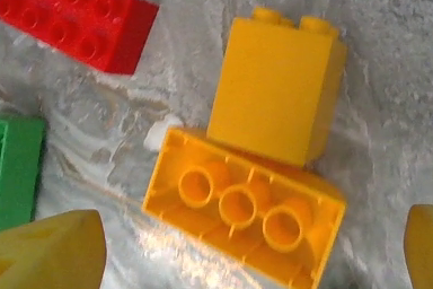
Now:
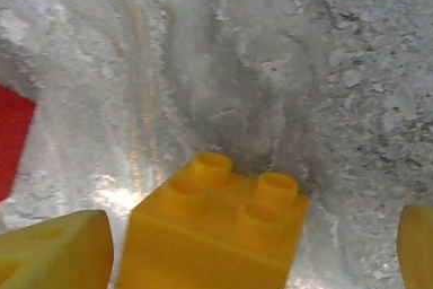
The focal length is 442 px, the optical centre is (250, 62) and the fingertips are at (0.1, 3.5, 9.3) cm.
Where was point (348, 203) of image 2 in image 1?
[374, 49]
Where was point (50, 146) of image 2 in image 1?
[166, 34]
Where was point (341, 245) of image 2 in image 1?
[370, 81]
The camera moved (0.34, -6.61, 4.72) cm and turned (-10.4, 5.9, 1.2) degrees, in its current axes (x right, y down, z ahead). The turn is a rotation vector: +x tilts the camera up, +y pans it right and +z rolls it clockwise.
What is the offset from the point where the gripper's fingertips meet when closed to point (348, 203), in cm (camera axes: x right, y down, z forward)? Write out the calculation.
Match in image 1: (374, 49)
Lens distortion: small
With the camera's turn undone = (374, 49) rotated by (10.4, -5.9, -1.2) degrees = (327, -34)
Disparity in y = -34 - 203 = -237 px
Pixels from centre = -34 - 62 = -96 px
Depth = (focal length · move down - pixels from centre · move ahead) / disparity = (442 · (-6.61) - (-96) · 4.72) / (-237) = (-2921.62 - (-453.12)) / (-237) = -2468.5 / (-237) = 10.4 cm
Right of the camera = (x - centre x) · depth / focal length = (348 - 250) · 10.4 / 442 = 2.3 cm
Down from the camera = (y - centre y) · depth / focal length = (203 - 62) · 10.4 / 442 = 3.3 cm
From the fingertips = (right, down, depth) - fingertips = (2.3, 3.3, 10.4) - (0.1, 3.5, 9.3) = (2.2, -0.2, 1.1) cm
Between the fingers? maybe
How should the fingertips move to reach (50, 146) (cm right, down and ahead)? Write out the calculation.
Match in image 1: (166, 34)
Lens distortion: small
With the camera's turn undone = (166, 34) rotated by (10.4, -5.9, -1.2) degrees = (113, -48)
Disparity in y = -48 - 146 = -194 px
Pixels from centre = -48 - 62 = -110 px
Depth = (focal length · move down - pixels from centre · move ahead) / disparity = (442 · (-6.61) - (-110) · 4.72) / (-194) = (-2921.62 - (-519.2)) / (-194) = -2402.42 / (-194) = 12.4 cm
Right of the camera = (x - centre x) · depth / focal length = (50 - 250) · 12.4 / 442 = -5.6 cm
Down from the camera = (y - centre y) · depth / focal length = (146 - 62) · 12.4 / 442 = 2.4 cm
From the fingertips = (right, down, depth) - fingertips = (-5.6, 2.4, 12.4) - (0.1, 3.5, 9.3) = (-5.7, -1.1, 3.1) cm
Between the fingers? no
